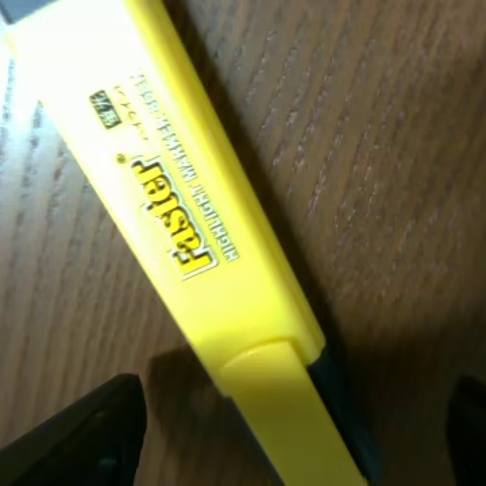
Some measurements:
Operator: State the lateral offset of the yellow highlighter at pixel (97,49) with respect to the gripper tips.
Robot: 1.1 in left
